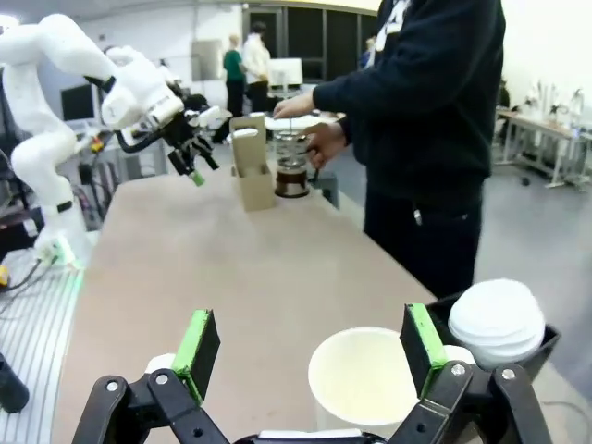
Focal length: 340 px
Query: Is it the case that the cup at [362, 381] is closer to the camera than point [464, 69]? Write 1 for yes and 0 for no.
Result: 1
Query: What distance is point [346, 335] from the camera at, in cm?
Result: Roughly 24.4 centimeters.
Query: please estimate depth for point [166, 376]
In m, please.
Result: Roughly 0.090 meters.
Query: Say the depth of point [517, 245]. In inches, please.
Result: Roughly 93.7 inches.
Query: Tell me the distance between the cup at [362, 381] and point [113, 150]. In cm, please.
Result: Roughly 237.7 centimeters.
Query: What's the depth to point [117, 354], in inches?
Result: Roughly 16.6 inches.
